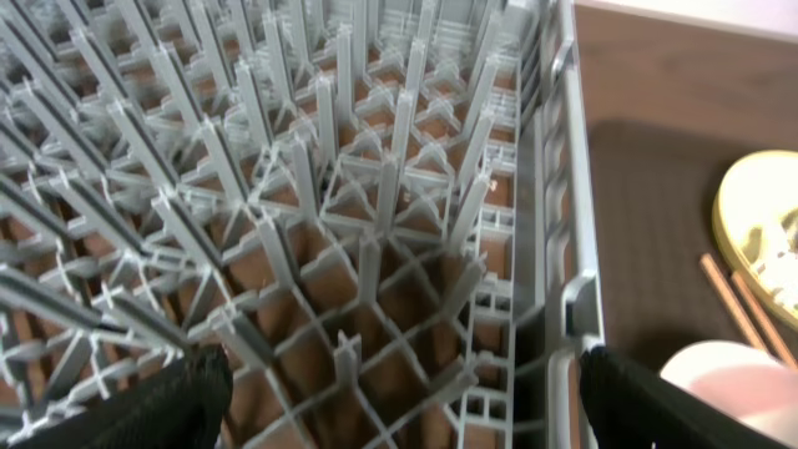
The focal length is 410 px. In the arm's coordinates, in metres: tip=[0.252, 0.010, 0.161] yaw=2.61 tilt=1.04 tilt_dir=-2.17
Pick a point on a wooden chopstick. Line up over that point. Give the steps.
Wooden chopstick: at (771, 334)
Where the gripper would land: (367, 439)
Gap right in the picture ≈ 0.286 m
Gap up in the picture ≈ 0.070 m
Picture right, in the arm's axes = (cos(yaw), sin(yaw)) = (cos(2.61), sin(2.61)) = (-0.862, 0.507)
Picture up, in the arm's axes = (-sin(yaw), cos(yaw)) = (-0.507, -0.862)
Move = gap right × picture right + gap up × picture up = 0.286 × (-0.862, 0.507) + 0.070 × (-0.507, -0.862) = (-0.282, 0.085) m
New position = tip + move = (0.252, 0.010) + (-0.282, 0.085) = (-0.030, 0.095) m
Distance to move = √((-0.282)² + 0.085²) = 0.295 m
Lined up already (within 0.02 m)? 0.295 ≥ 0.02, so no
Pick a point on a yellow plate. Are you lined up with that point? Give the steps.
Yellow plate: at (757, 193)
Where the gripper would land: (367, 439)
Gap right in the picture ≈ 0.324 m
Gap up in the picture ≈ 0.189 m
Picture right, in the arm's axes = (cos(yaw), sin(yaw)) = (cos(2.61), sin(2.61)) = (-0.862, 0.507)
Picture up, in the arm's axes = (-sin(yaw), cos(yaw)) = (-0.507, -0.862)
Move = gap right × picture right + gap up × picture up = 0.324 × (-0.862, 0.507) + 0.189 × (-0.507, -0.862) = (-0.375, 0.001) m
New position = tip + move = (0.252, 0.010) + (-0.375, 0.001) = (-0.123, 0.011) m
Distance to move = √((-0.375)² + 0.001²) = 0.375 m
Lined up (within 0.02 m)? 0.375 ≥ 0.02, so no
